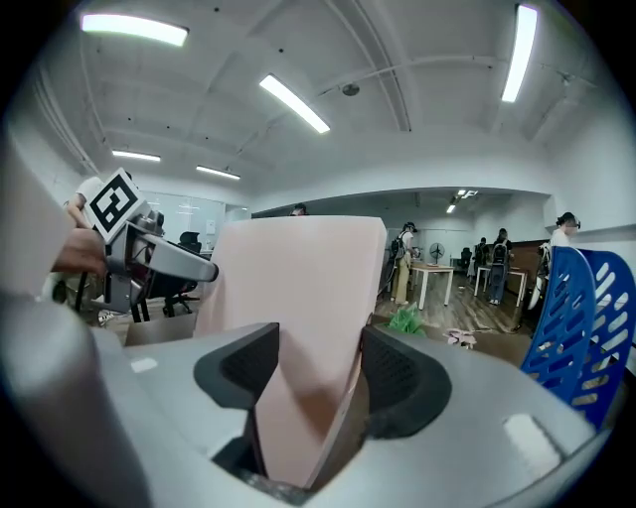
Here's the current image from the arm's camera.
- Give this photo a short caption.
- Gripper holding a pink panel in a workroom
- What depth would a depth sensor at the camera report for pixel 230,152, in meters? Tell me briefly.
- Its depth is about 3.46 metres.
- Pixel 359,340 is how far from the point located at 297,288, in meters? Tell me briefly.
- ~0.05 metres
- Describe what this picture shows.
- A gripper with black fingertips holds a flat pale pink object in a large white room, with blue slotted plastic objects on the right and people standing near tables in the background.
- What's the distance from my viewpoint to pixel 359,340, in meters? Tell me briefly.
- It's roughly 0.09 metres from the lens.
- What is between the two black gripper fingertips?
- A flat, pale pink object
